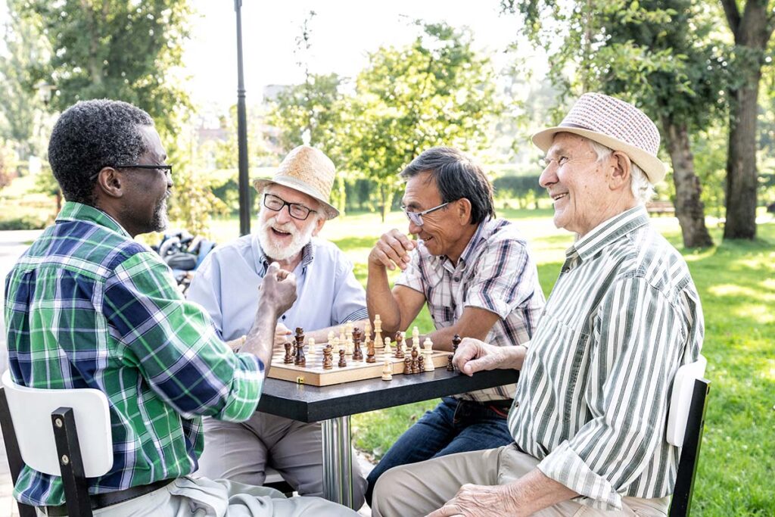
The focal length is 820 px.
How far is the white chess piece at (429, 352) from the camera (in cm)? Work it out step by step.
Opposite edges: (427, 337), (429, 371)
True span ~ 12.7 cm
Span in the image = sqrt((429 - 427)**2 + (371 - 337)**2) = 34 px
Distance from the camera = focal length * true span / span in the image = 820 * 12.7 / 34 = 306.3 cm
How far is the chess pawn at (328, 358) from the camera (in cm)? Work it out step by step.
Opposite edges: (327, 344), (327, 369)
True span ~ 8.6 cm
Span in the image = 369 - 344 = 25 px
Distance from the camera = focal length * true span / span in the image = 820 * 8.6 / 25 = 282.1 cm
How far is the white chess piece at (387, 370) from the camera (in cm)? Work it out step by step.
Opposite edges: (388, 356), (386, 380)
True span ~ 8.3 cm
Span in the image = sqrt((388 - 386)**2 + (380 - 356)**2) = 24 px
Distance from the camera = focal length * true span / span in the image = 820 * 8.3 / 24 = 283.6 cm
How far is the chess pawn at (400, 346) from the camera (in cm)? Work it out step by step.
Opposite edges: (400, 331), (400, 358)
True span ~ 9.9 cm
Span in the image = 358 - 331 = 27 px
Distance from the camera = focal length * true span / span in the image = 820 * 9.9 / 27 = 300.7 cm
